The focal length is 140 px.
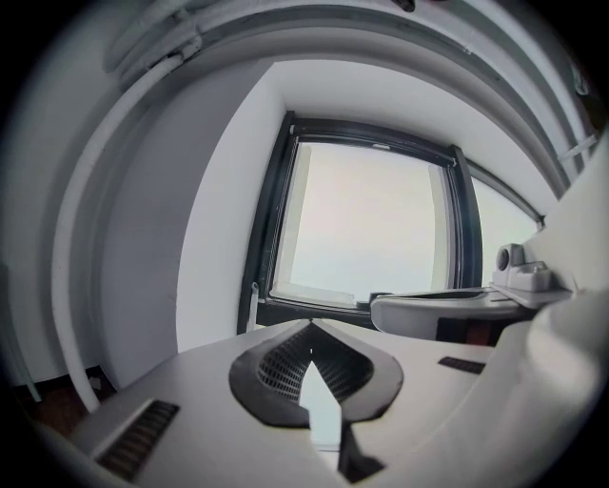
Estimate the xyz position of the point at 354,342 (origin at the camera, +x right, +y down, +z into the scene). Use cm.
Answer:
(2.6, 5.3, 6.7)

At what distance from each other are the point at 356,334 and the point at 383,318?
0.088ft

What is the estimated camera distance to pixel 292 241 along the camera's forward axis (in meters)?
0.579

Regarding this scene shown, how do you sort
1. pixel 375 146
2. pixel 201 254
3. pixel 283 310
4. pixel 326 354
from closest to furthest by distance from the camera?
pixel 326 354 < pixel 201 254 < pixel 283 310 < pixel 375 146

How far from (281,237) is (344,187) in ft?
1.147

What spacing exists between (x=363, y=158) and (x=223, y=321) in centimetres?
85.5

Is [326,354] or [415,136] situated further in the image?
[415,136]

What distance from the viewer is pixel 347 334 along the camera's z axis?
0.262 ft

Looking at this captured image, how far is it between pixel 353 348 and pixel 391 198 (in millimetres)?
668

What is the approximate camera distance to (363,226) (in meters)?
0.561

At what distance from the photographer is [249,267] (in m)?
0.456

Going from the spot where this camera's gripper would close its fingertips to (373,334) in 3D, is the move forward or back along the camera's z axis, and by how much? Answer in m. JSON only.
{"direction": "back", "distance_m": 0.034}

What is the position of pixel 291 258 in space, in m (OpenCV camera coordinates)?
(-0.060, 0.053, 0.571)

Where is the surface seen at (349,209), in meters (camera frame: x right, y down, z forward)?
(0.180, -0.152, 0.575)

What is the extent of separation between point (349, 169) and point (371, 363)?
70.3 centimetres

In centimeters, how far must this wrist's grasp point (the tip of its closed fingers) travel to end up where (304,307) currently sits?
39.2

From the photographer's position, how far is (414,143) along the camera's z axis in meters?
0.488

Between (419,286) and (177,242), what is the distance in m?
0.794

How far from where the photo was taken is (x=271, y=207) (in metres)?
0.507

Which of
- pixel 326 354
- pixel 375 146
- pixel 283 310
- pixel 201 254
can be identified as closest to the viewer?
pixel 326 354

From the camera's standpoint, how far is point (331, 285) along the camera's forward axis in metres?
0.543

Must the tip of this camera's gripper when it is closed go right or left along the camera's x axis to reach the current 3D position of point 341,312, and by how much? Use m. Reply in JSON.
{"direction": "right", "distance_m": 0.110}

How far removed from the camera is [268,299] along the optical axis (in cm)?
47.6

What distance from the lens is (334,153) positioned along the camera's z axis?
616 mm

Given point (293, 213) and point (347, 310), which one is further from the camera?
point (293, 213)

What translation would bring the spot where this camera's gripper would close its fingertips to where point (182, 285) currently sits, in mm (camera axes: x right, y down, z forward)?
(-239, 21, 103)
